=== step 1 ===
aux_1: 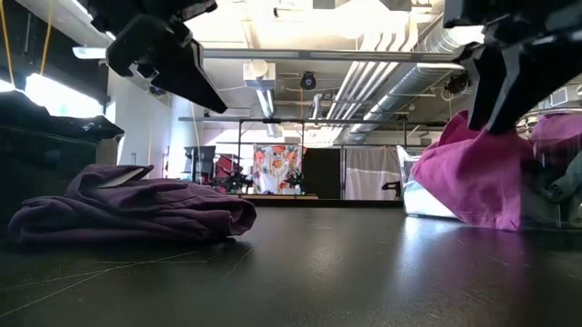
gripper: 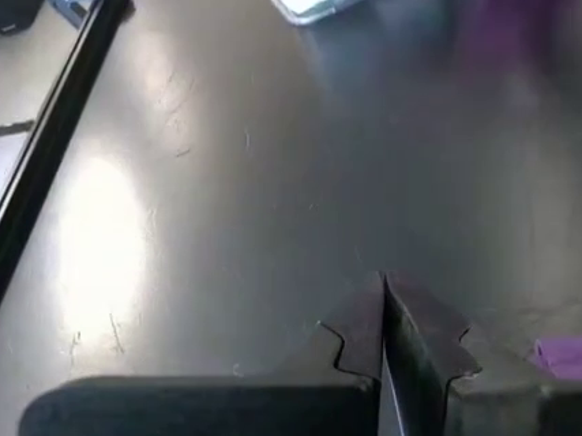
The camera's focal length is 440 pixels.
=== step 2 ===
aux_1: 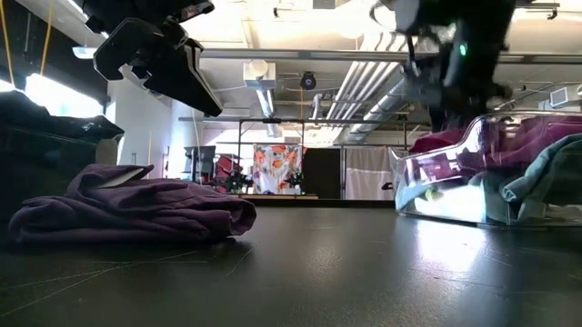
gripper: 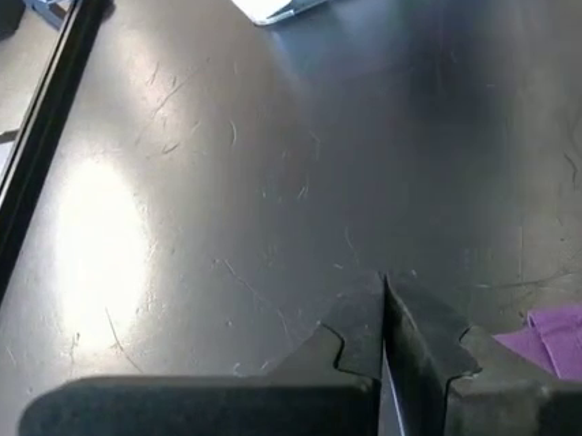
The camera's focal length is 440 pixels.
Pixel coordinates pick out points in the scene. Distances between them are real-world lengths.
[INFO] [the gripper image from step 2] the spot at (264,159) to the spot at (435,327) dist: 25 cm.
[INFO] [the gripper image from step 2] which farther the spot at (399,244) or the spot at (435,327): The spot at (399,244).
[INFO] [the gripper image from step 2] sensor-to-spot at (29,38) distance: 289 cm.
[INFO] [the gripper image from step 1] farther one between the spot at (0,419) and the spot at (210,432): The spot at (0,419).
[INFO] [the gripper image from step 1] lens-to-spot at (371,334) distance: 7 cm.
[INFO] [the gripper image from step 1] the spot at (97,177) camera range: 41 cm.
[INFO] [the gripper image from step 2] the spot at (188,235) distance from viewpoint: 32 cm.
